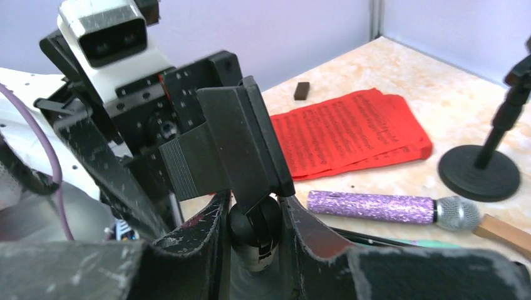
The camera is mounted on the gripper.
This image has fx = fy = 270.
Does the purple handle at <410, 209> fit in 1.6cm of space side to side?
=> nope
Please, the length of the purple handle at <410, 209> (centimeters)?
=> 18.2cm
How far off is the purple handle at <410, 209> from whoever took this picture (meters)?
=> 0.391m
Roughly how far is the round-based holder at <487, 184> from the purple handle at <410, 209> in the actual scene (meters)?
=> 0.136m
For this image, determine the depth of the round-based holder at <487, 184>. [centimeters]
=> 41.1cm
